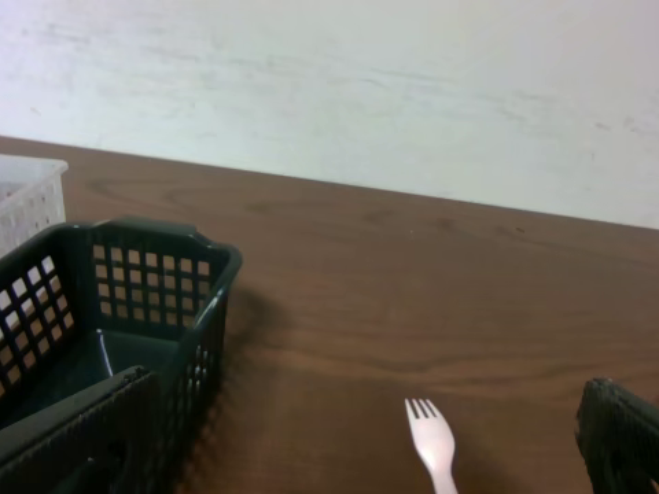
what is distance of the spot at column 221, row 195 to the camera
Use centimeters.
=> 55.8 cm.
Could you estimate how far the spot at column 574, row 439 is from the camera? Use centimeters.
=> 28.7 cm.
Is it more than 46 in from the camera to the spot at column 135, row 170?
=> Nope.
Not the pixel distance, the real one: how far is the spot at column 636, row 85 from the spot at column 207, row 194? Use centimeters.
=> 53.0 cm.
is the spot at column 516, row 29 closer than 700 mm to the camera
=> Yep.
